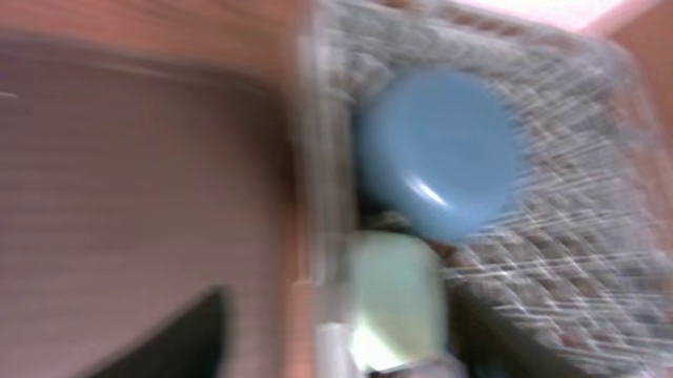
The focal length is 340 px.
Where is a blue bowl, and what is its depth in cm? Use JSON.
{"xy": [440, 146], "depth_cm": 33.4}
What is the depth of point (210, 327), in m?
0.084
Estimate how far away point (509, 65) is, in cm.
49.1
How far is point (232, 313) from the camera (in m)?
0.322
